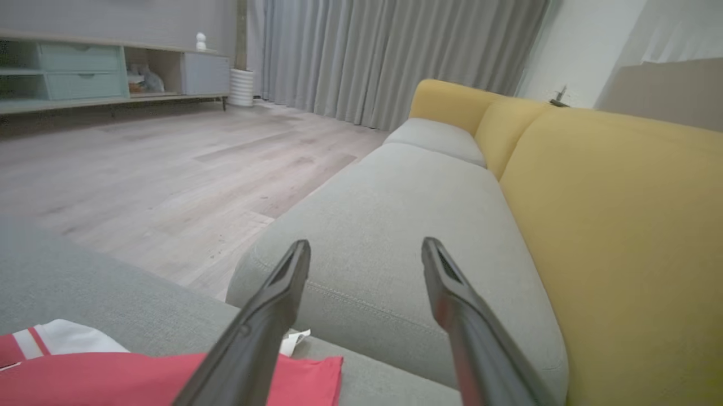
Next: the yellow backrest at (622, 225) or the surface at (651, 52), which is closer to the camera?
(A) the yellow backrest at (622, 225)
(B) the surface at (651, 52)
A
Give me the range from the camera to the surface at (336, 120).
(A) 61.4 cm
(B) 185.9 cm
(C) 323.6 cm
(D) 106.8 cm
C
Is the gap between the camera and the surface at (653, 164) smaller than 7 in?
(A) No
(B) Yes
A
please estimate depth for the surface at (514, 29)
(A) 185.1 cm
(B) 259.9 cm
B
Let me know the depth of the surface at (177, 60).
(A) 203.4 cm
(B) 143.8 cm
A
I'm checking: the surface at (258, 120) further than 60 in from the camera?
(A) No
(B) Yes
B
